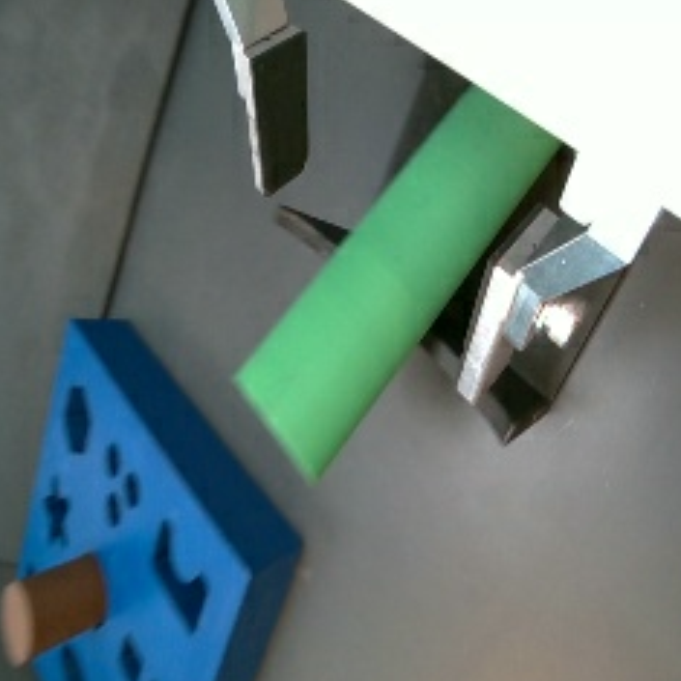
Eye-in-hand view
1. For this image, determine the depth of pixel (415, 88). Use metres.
0.246
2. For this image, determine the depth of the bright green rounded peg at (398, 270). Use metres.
0.159
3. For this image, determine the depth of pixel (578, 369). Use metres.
0.202
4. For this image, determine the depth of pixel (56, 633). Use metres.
0.298
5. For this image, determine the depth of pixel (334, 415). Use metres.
0.150
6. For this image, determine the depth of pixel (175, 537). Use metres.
0.281
